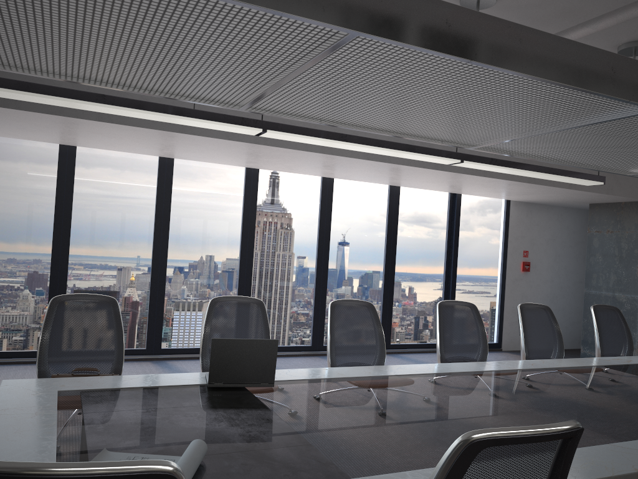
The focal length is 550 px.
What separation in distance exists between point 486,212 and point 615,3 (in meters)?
5.61

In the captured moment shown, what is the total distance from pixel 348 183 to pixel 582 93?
227 inches

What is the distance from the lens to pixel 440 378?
361 cm

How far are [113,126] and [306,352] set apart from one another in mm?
4213

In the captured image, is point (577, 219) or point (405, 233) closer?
point (405, 233)

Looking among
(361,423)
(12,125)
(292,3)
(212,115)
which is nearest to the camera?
(292,3)

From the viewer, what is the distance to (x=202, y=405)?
271 cm

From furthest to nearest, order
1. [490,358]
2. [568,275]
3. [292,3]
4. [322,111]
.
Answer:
1. [568,275]
2. [490,358]
3. [322,111]
4. [292,3]

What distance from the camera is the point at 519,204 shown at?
9.49 m

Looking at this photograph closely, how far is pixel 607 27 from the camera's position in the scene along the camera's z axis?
3.62 meters

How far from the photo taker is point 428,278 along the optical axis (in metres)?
8.82

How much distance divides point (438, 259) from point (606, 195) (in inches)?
102

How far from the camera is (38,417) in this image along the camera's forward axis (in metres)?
2.36

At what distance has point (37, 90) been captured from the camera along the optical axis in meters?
3.76

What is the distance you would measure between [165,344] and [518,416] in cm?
521

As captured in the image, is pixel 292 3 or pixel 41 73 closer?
pixel 292 3

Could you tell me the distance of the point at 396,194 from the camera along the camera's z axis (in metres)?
8.52

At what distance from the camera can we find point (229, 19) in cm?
189

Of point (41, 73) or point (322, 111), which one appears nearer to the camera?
point (41, 73)

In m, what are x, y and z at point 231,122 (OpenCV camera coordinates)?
(-0.69, -0.92, 4.33)

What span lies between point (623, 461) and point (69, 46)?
2.86 metres

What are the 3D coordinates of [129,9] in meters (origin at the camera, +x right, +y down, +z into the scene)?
(-0.64, -0.78, 1.86)

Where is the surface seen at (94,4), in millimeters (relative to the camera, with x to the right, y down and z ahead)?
(-751, -784, 1847)
